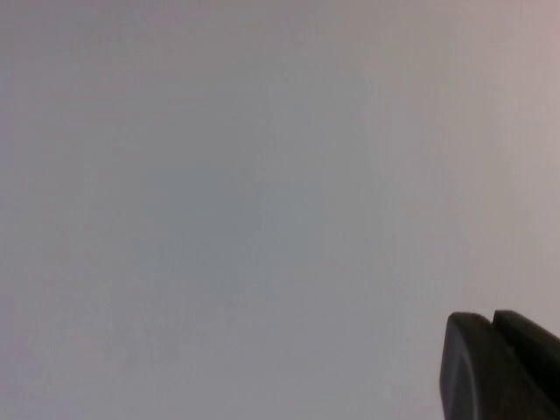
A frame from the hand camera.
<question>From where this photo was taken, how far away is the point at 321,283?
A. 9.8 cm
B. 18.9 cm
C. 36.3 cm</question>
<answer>C</answer>
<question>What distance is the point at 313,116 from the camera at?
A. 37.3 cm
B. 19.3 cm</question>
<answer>A</answer>
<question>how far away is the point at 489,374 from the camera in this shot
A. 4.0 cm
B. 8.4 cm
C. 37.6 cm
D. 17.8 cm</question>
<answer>B</answer>
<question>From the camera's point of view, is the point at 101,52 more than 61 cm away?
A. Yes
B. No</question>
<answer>B</answer>
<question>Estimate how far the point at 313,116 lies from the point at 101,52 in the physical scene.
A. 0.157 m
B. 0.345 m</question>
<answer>A</answer>
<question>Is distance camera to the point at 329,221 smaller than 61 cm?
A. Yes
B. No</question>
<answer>A</answer>
